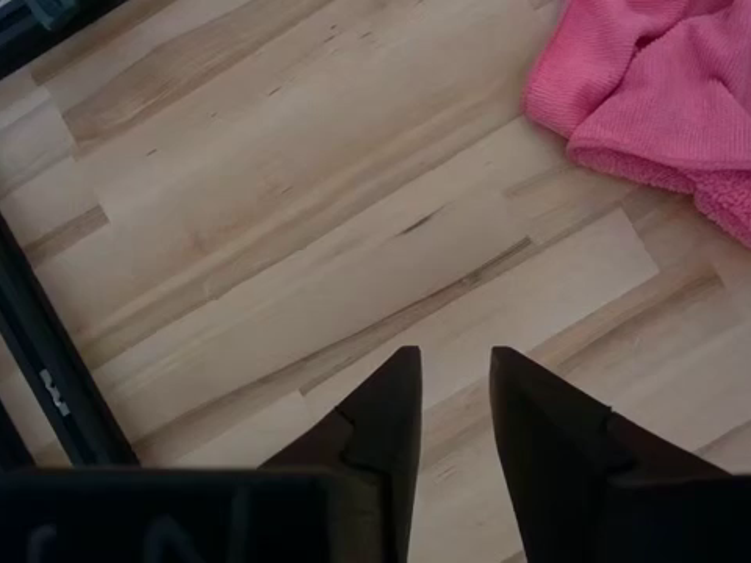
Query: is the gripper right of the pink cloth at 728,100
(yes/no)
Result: no
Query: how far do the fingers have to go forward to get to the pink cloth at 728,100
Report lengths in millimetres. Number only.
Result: 164
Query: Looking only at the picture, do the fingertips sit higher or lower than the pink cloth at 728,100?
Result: lower
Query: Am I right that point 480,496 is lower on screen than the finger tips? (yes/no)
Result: yes
